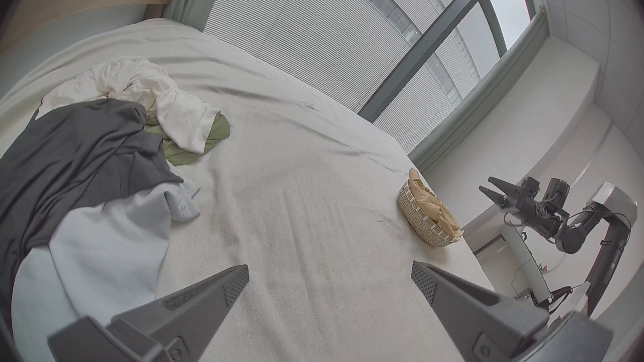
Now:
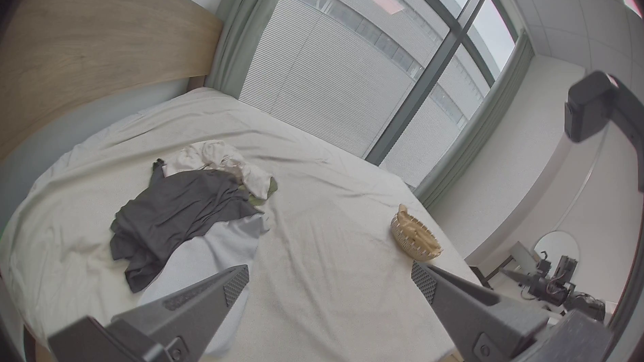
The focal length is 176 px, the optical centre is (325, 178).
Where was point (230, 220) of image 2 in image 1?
[106, 203]
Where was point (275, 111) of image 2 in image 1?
[249, 48]
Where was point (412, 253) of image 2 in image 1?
[430, 238]
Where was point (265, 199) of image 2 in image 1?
[202, 153]
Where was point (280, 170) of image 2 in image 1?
[241, 107]
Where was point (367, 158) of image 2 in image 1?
[359, 114]
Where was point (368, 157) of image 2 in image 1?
[359, 114]
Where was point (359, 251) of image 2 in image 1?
[366, 242]
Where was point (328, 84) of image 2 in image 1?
[320, 17]
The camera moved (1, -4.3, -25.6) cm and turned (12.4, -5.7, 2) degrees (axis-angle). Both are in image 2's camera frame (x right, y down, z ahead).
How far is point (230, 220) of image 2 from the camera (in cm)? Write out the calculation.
In image 1: (106, 203)
Lens distortion: too large to triangulate
Depth ≈ 37.1 cm
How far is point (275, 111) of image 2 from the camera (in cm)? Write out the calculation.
In image 1: (249, 48)
Lens distortion: too large to triangulate
Depth ≈ 134.2 cm
